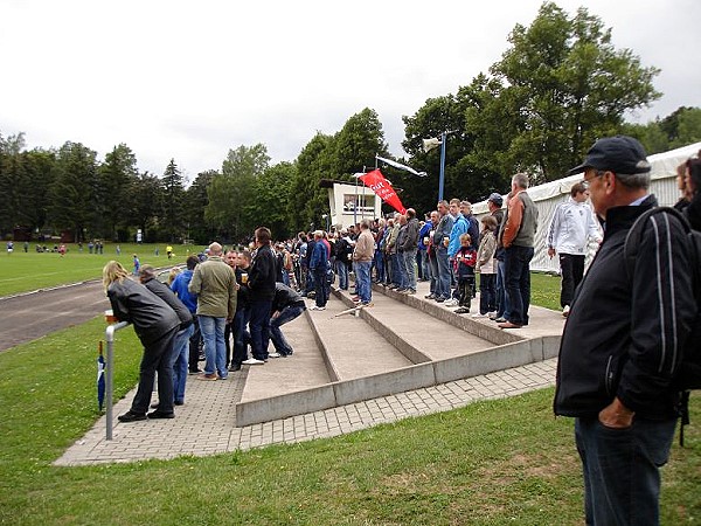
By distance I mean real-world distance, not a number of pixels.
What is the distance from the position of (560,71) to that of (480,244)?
28.2 meters

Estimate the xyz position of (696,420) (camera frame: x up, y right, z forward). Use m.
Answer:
(-1.24, 2.73, 5.20)

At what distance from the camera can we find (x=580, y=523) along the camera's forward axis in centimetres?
412

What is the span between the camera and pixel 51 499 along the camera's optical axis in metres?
5.88

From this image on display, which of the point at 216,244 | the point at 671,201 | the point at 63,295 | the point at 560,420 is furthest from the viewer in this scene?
the point at 63,295

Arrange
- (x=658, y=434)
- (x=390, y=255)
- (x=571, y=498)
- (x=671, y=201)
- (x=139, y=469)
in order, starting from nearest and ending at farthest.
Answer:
(x=658, y=434), (x=571, y=498), (x=139, y=469), (x=671, y=201), (x=390, y=255)

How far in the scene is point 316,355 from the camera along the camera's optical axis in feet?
42.1

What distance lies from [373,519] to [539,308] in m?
8.15

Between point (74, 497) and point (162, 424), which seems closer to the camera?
point (74, 497)

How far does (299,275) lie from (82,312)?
865 centimetres

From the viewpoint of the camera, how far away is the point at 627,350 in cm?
255

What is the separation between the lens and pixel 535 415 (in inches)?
240

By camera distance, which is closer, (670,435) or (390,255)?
(670,435)

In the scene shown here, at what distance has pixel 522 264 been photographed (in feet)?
29.6

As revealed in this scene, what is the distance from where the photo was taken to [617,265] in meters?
2.64

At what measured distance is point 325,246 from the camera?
18.1 metres

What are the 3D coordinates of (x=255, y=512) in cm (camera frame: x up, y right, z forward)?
(-191, -73, 504)

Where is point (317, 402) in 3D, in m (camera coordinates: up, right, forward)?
(-1.81, -0.43, 8.55)

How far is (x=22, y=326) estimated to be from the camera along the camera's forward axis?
67.3 feet

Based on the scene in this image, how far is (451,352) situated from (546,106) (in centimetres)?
3045

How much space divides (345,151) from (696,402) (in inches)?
2529

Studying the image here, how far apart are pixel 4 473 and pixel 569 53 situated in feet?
123

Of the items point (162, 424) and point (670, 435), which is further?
point (162, 424)
